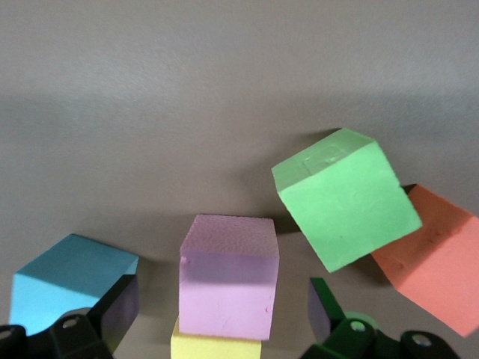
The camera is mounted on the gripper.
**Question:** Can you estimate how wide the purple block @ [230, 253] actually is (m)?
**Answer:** 0.058

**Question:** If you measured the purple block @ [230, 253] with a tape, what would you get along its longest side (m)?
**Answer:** 0.082

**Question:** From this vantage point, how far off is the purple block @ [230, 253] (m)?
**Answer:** 0.172

